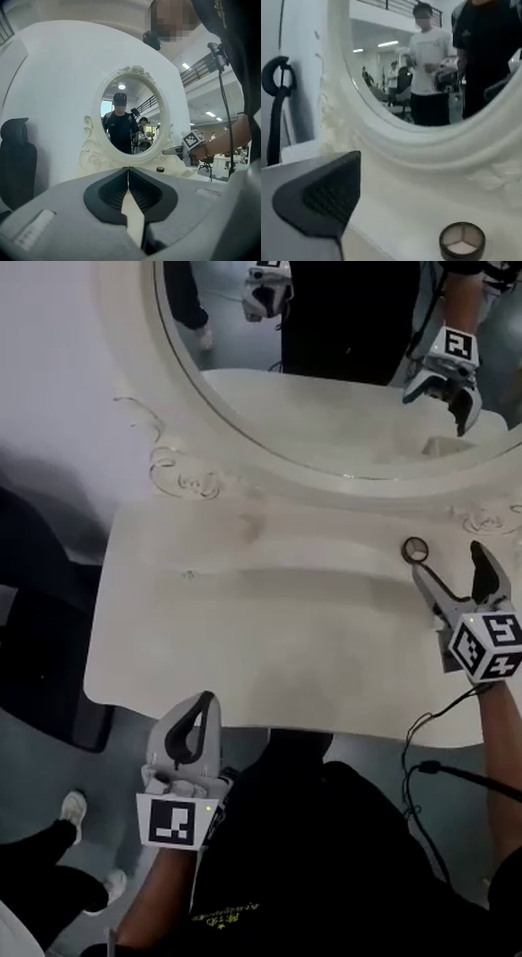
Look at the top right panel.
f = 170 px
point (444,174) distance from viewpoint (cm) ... 23
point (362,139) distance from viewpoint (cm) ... 34
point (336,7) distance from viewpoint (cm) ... 35
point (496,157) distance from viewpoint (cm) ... 16
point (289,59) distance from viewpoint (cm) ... 73
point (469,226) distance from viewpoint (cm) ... 19
